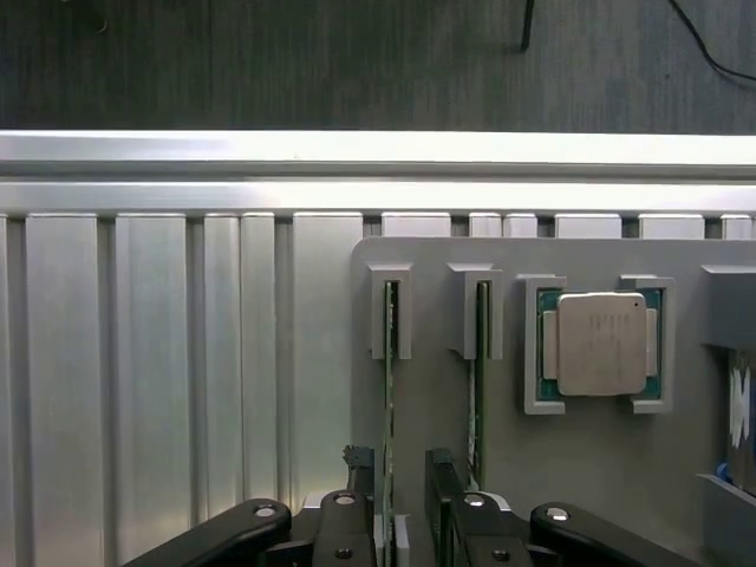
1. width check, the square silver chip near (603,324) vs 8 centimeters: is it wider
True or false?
false
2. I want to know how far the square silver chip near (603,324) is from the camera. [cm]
19.3 centimeters
